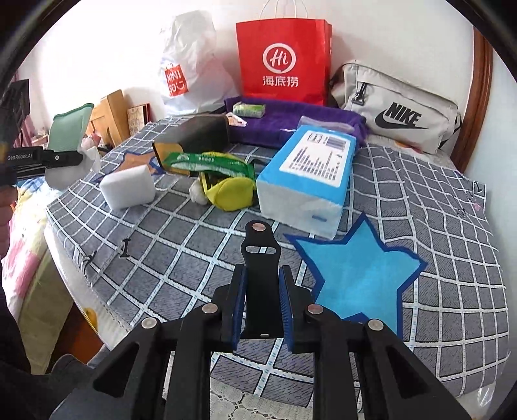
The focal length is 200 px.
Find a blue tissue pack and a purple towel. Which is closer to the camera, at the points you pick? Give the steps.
Blue tissue pack: at (302, 187), depth ~ 18.1 cm
Purple towel: at (266, 131), depth ~ 31.5 cm
Depths: 18.1 < 31.5
Closer: blue tissue pack
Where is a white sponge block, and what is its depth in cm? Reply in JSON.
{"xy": [130, 187], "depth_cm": 23.0}
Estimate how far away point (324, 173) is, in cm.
19.3
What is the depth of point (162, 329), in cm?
6.2
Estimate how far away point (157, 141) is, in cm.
27.0
